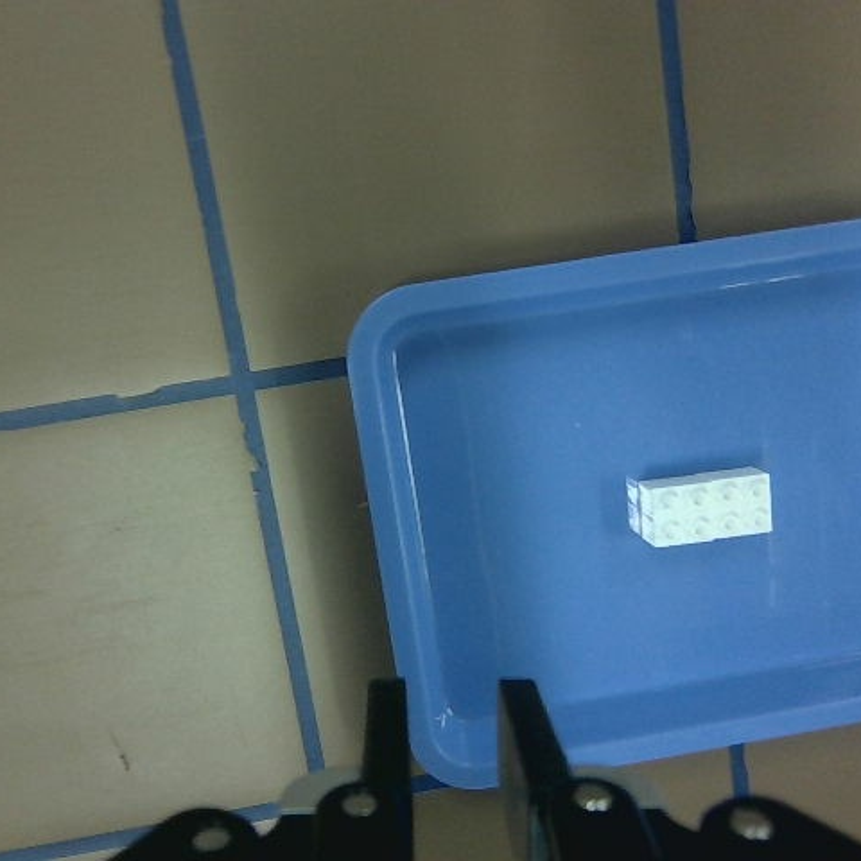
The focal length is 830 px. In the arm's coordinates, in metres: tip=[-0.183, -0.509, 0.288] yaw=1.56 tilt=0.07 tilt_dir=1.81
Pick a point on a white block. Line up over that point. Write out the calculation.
White block: at (707, 506)
Spot straight below the gripper: (381, 502)
Gap right in the image ≈ 0.172 m
Gap up in the image ≈ -0.010 m
Image right, in the arm's axes = (cos(yaw), sin(yaw)) = (cos(1.56), sin(1.56)) = (0.011, 1.000)
Image up, in the arm's axes = (-sin(yaw), cos(yaw)) = (-1.000, 0.011)
Move = gap right * image right + gap up * image up = 0.172 * (0.011, 1.000) + (-0.010) * (-1.000, 0.011) = (0.012, 0.172) m
New position = tip + move = (-0.183, -0.509) + (0.012, 0.172) = (-0.171, -0.337) m
Length of the move = sqrt(0.012^2 + 0.172^2) = 0.172 m
Lined up before moving (within 0.02 m)? 0.172 >= 0.02, so no
